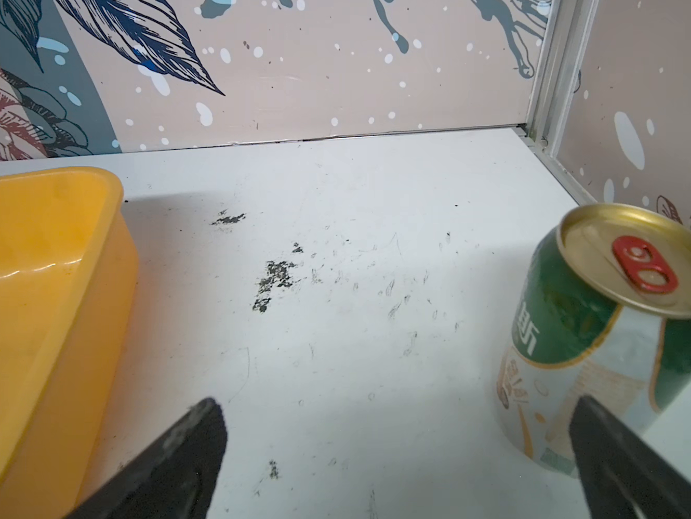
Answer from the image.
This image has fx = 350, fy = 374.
Is the green can at (616, 328) less than 1 in from the gripper's fingertips? (Y/N)
=> N.
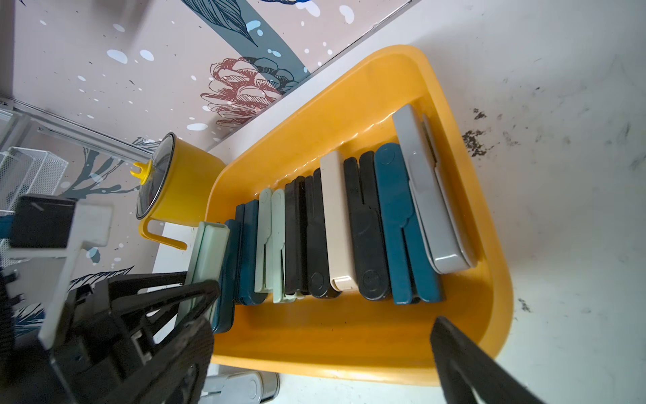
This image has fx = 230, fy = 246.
Is the yellow pot at (178, 177) less than 40 in from the gripper's fingertips? (Y/N)
=> Y.
